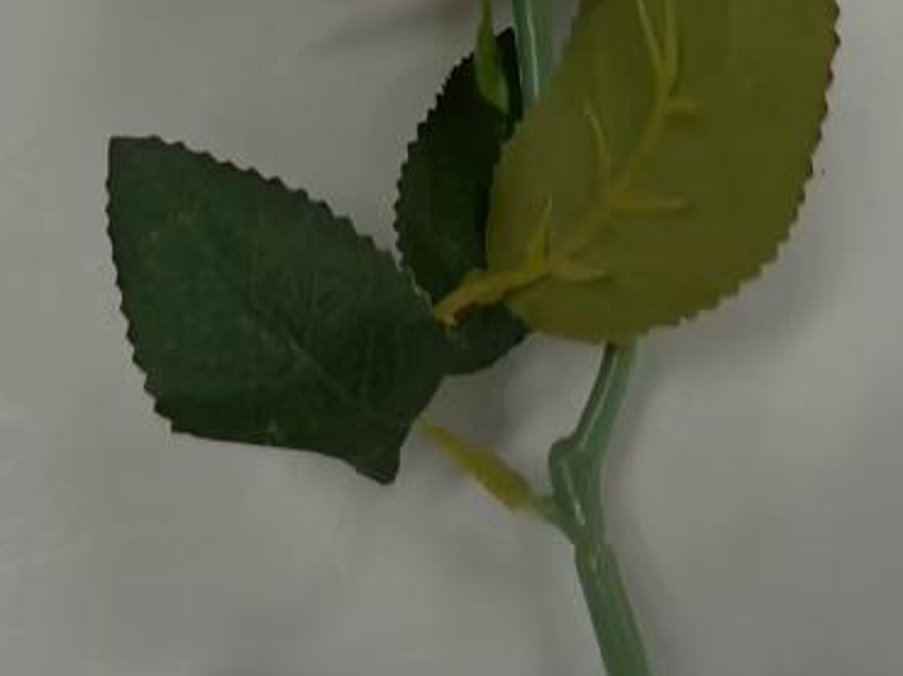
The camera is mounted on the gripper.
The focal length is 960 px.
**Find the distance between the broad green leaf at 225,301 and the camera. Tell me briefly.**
I'd estimate 10.8 cm.

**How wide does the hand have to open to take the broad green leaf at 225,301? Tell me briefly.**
Probably around 4.0 cm.

